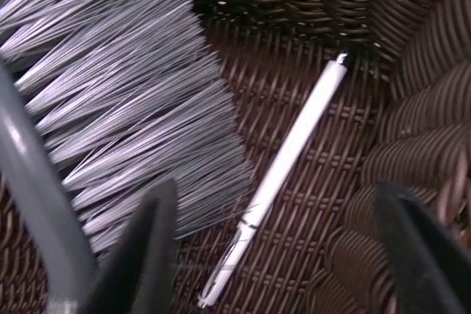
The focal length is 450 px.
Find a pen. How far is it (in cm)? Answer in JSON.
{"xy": [277, 180], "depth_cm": 21.8}
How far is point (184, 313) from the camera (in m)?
0.239
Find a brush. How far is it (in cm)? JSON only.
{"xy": [111, 89], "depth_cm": 12.9}
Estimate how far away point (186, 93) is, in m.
0.135
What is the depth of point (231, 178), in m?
0.145
